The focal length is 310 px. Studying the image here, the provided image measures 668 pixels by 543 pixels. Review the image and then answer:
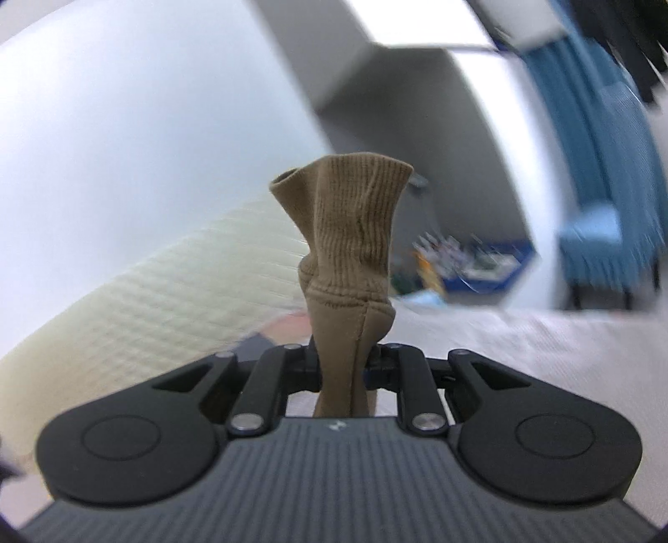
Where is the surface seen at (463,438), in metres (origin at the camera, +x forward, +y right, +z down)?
(0.050, 0.024, 0.035)

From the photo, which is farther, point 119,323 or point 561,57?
point 561,57

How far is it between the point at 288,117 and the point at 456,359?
1.354 m

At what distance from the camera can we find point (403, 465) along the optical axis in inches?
1.78

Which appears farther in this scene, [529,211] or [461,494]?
[529,211]

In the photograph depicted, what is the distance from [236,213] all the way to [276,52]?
87.9cm

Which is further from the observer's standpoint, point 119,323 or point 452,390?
point 119,323

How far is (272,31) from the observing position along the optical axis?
1.186 meters

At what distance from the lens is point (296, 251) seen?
1.086 meters

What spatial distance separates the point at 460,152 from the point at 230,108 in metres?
0.998

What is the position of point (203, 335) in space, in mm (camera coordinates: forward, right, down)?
(884, -421, 229)

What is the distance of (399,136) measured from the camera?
4.458ft

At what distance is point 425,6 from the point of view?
1015 mm

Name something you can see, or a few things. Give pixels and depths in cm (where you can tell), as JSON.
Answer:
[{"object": "brown sleeve", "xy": [340, 368], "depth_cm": 10.5}, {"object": "ribbed cuff", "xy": [355, 226], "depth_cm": 11.0}, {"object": "blue curtain", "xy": [593, 138]}, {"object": "white bed", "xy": [543, 351], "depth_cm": 42.3}, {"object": "headboard", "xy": [138, 309], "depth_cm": 82.1}]

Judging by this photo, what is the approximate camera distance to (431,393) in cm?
6.8

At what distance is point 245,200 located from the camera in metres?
1.123

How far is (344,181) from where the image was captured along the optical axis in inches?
4.37

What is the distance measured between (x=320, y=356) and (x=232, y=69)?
56.83 inches
